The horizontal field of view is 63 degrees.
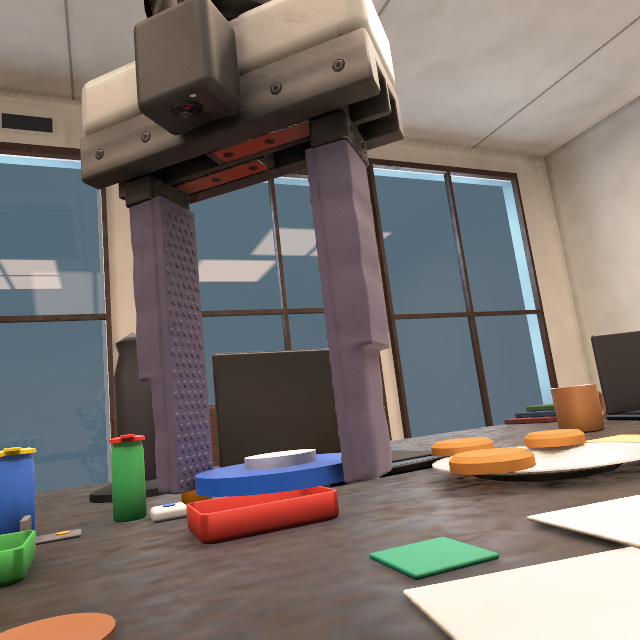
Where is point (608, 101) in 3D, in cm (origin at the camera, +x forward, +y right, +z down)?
(434.2, 241.7, -183.0)

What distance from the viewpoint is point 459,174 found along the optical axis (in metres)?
4.712

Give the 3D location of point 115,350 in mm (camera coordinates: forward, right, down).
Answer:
(3301, -1302, 194)

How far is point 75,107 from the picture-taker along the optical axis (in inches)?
138.90

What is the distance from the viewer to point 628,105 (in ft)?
14.439

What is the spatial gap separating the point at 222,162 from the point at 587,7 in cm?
394.2

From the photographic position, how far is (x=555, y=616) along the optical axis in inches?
8.59

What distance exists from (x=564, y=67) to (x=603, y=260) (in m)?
1.745

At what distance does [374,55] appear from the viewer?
0.181 m

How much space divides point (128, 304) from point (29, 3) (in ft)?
5.652

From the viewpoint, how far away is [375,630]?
232 millimetres

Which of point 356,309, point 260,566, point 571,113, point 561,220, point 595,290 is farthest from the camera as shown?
point 561,220

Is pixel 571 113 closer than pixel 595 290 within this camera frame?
Yes

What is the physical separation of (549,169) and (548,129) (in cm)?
57.9

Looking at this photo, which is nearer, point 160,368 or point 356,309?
point 356,309

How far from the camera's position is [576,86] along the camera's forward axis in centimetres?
407.0

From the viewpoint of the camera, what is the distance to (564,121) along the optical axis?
15.046 ft

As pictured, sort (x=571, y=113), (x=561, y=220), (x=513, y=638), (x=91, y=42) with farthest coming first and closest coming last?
(x=561, y=220) → (x=571, y=113) → (x=91, y=42) → (x=513, y=638)

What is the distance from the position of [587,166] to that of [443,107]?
163.6cm

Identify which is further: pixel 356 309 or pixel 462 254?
pixel 462 254

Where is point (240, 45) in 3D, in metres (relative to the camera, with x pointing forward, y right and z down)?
(0.194, -0.030, -0.102)

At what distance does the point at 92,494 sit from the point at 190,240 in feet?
2.482

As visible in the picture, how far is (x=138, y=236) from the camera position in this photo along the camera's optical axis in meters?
0.216
